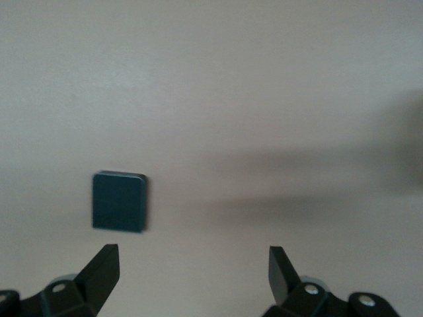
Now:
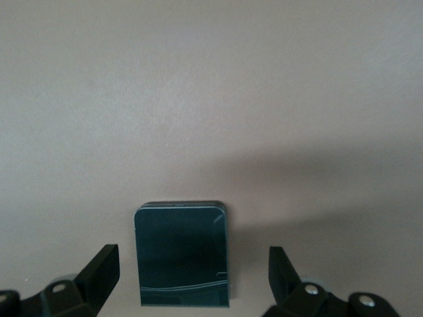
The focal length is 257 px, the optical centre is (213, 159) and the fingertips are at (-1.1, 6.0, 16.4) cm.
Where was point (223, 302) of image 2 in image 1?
[137, 231]
